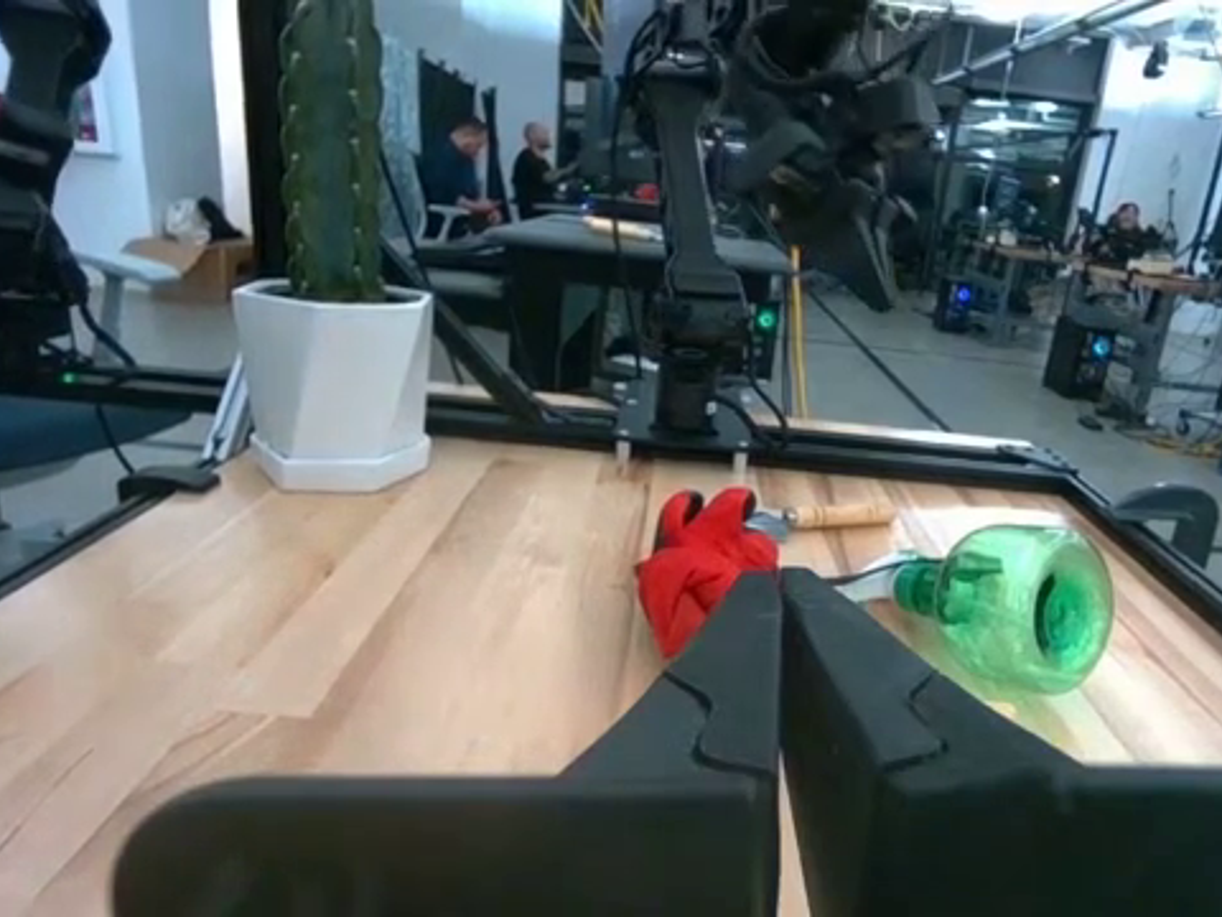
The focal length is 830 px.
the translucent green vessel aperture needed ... 9cm
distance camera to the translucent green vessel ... 42cm
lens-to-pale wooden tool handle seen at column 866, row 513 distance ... 66cm
